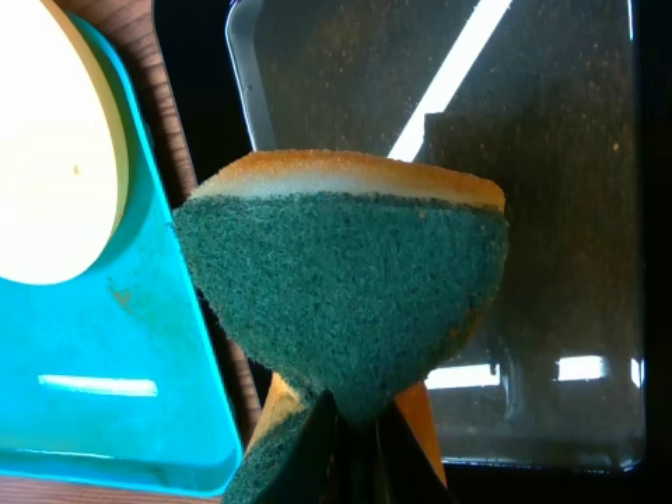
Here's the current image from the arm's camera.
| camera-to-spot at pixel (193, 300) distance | 10.3 in. |
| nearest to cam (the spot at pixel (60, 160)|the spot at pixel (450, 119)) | The spot at pixel (450, 119). |
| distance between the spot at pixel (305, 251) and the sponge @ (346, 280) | 0.4 in. |
